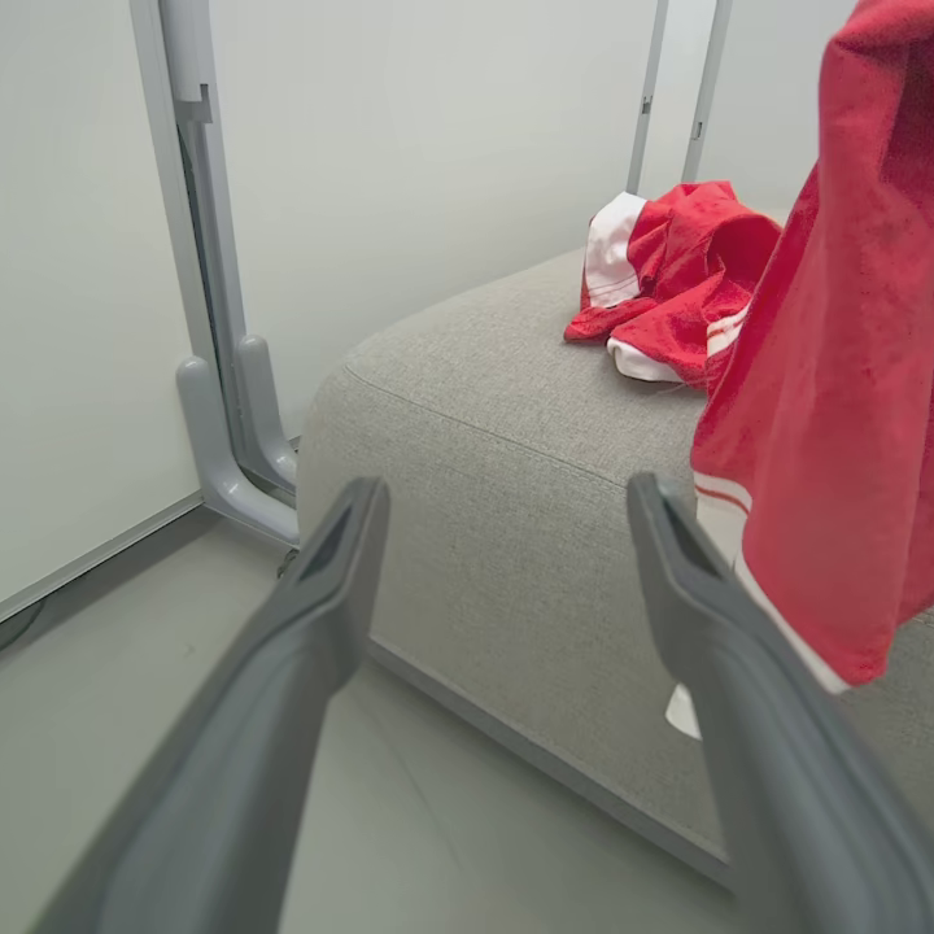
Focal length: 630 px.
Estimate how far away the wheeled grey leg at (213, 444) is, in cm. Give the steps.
True size ≈ 20.0 cm
Opposite edges: (176, 379), (267, 536)
Size in pixels = sqrt((267 - 176)^2 + (536 - 379)^2) = 181 px
Depth = focal length * true size / size in pixels = 630 * 20.0 / 181 = 69.6 cm
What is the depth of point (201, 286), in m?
0.659
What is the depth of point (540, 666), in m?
0.423
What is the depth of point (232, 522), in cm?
82.1
